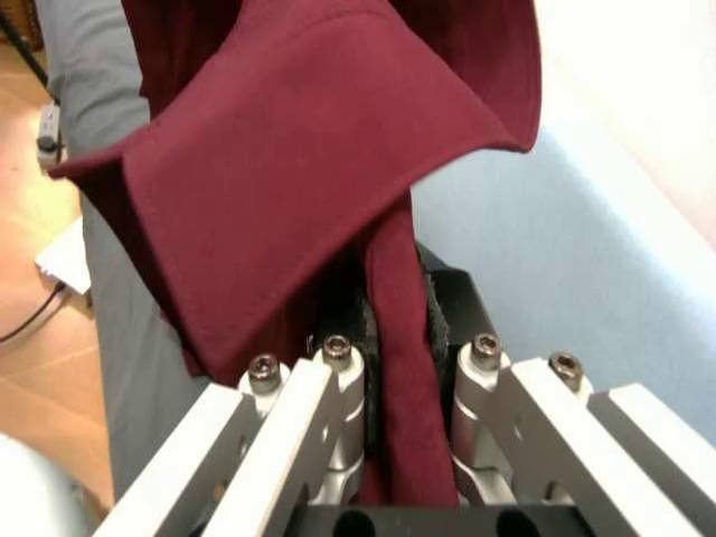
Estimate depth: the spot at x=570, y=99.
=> 67.7 cm.
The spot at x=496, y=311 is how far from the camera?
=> 70.4 cm.
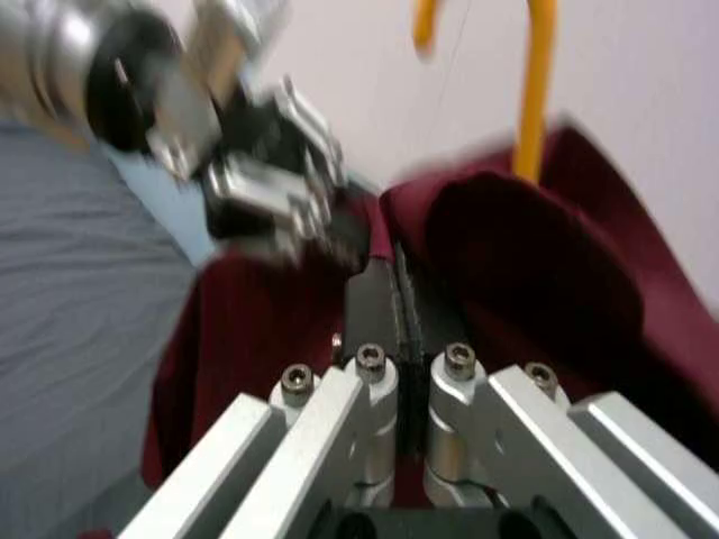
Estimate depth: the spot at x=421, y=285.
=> 12.1 cm.
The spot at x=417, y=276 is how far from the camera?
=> 12.4 cm.
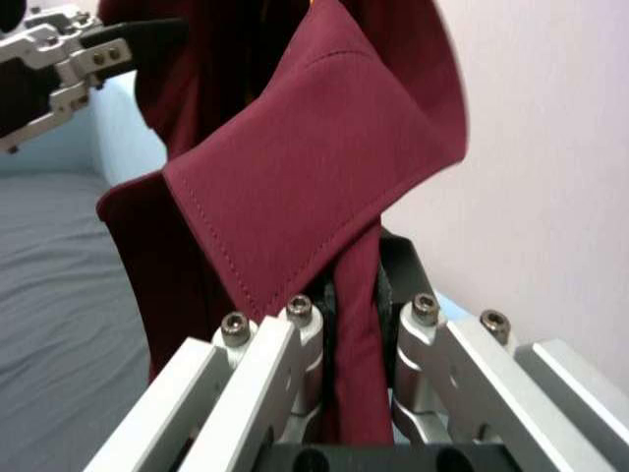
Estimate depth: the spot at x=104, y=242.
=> 88.3 cm.
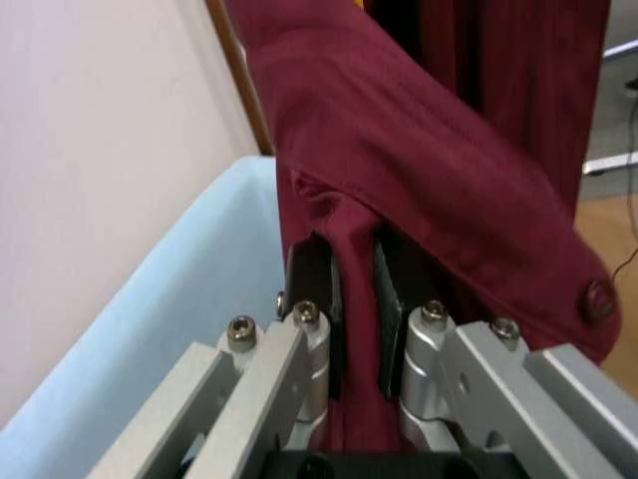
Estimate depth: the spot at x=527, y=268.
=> 12.5 cm.
